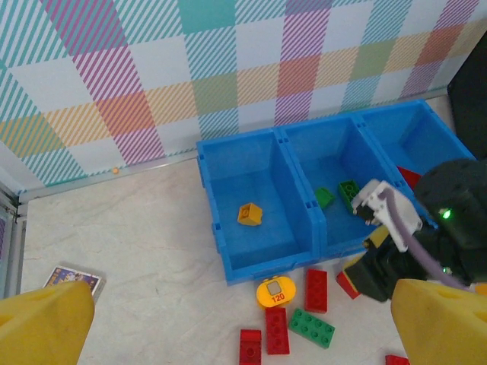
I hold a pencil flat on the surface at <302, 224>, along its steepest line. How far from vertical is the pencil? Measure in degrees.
1
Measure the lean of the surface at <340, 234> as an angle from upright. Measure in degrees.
90
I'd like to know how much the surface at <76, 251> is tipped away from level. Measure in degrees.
0
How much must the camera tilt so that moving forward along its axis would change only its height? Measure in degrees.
34
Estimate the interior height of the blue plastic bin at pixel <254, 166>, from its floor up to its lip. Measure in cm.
11.1
